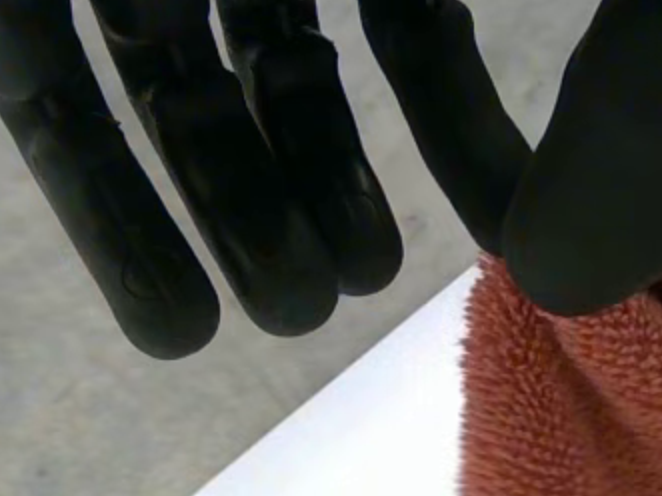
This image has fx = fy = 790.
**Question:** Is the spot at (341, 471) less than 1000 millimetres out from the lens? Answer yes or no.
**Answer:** Yes

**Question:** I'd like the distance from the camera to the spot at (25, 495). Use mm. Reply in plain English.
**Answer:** It's about 663 millimetres away.

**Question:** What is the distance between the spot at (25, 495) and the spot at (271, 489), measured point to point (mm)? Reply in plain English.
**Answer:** About 229 millimetres, straight-line.

